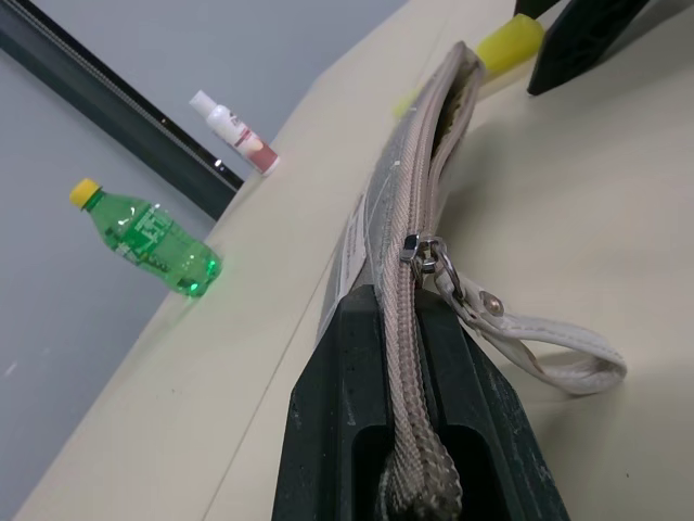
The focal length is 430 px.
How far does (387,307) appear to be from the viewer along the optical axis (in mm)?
74

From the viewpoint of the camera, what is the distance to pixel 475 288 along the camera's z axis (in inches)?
3.41

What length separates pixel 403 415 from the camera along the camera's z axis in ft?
0.200

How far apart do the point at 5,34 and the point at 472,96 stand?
954mm

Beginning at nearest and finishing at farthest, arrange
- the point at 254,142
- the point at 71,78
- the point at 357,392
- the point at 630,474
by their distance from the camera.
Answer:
the point at 357,392, the point at 630,474, the point at 254,142, the point at 71,78

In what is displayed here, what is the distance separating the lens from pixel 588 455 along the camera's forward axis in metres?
0.097

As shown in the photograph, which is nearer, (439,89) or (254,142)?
(439,89)

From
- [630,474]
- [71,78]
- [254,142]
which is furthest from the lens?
[71,78]

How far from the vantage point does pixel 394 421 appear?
61 millimetres

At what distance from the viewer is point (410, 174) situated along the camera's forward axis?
10.3 cm

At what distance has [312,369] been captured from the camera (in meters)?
0.068

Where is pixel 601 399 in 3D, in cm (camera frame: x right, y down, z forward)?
(6.2, 3.3, 10.3)

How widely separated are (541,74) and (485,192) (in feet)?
0.246

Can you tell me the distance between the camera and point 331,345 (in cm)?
7.1

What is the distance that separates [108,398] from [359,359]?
53.7cm

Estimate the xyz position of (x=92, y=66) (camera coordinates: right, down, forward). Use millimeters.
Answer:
(-481, -373, 792)

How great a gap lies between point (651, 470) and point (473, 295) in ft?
0.175

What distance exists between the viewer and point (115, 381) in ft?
1.728

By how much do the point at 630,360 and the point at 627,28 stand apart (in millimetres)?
185

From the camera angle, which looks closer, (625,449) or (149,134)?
(625,449)

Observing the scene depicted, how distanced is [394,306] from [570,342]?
0.048 meters

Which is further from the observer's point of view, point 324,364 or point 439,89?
point 439,89

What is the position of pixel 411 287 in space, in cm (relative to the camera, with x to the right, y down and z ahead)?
(1.2, 0.4, 7.8)
